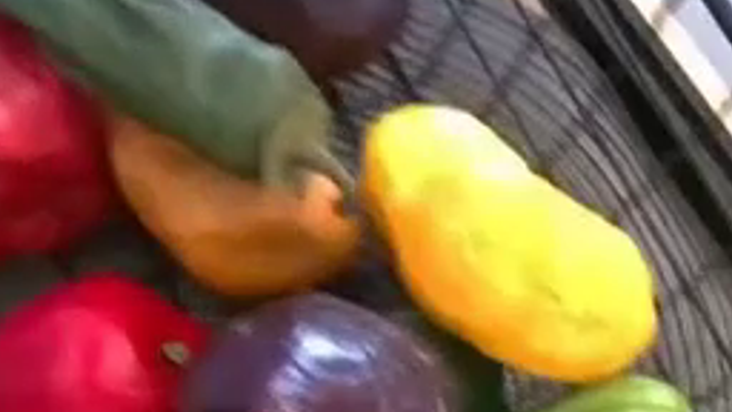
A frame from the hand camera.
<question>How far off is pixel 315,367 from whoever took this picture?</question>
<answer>8in</answer>
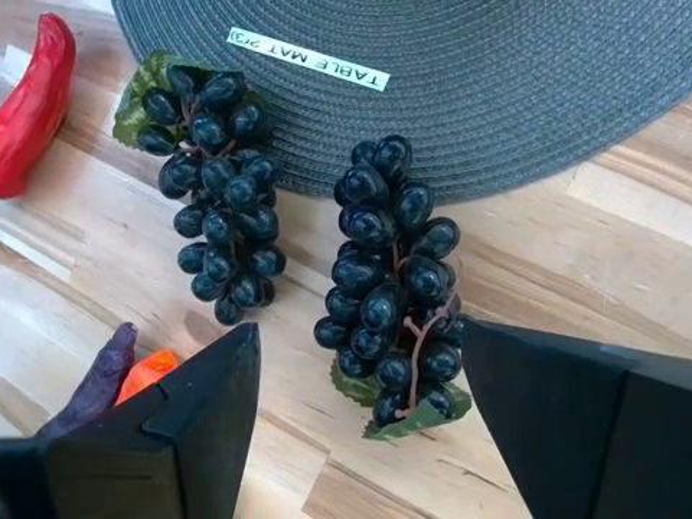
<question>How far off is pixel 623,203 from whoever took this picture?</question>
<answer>9in</answer>
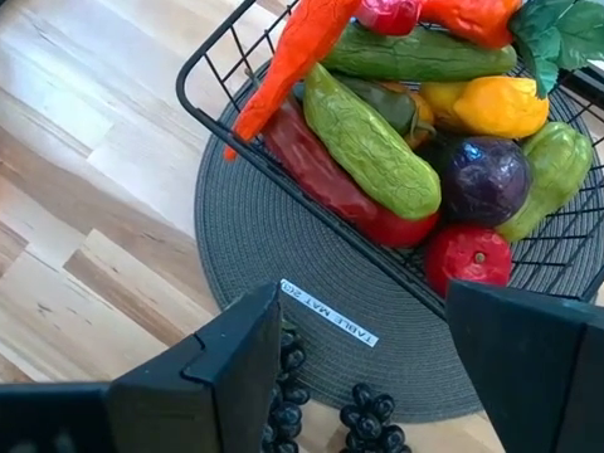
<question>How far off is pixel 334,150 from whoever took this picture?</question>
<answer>11in</answer>
